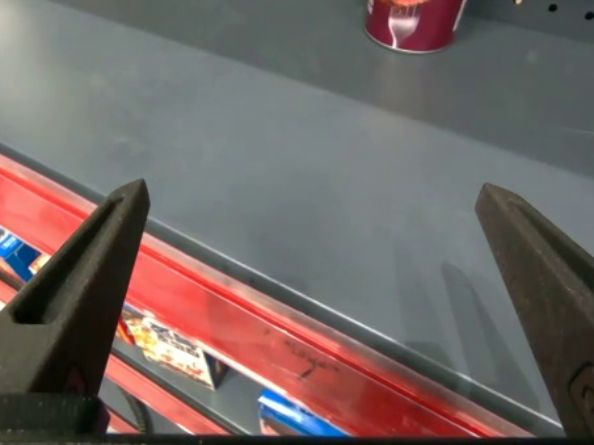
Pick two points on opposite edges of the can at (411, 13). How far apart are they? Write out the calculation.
Physical size: about 7.2 cm
Endpoints: (369, 13), (462, 13)
Size in pixels = 462 - 369 = 93 px
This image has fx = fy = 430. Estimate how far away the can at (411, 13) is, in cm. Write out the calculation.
Distance = focal length * physical size / size in pixels = 430 * 7.2 / 93 = 33.3 cm
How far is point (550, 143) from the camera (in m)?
0.260
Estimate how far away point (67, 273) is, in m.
0.088
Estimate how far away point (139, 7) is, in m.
0.375
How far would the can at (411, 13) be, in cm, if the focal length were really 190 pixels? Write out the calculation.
Distance = focal length * physical size / size in pixels = 190 * 7.2 / 93 = 14.7 cm
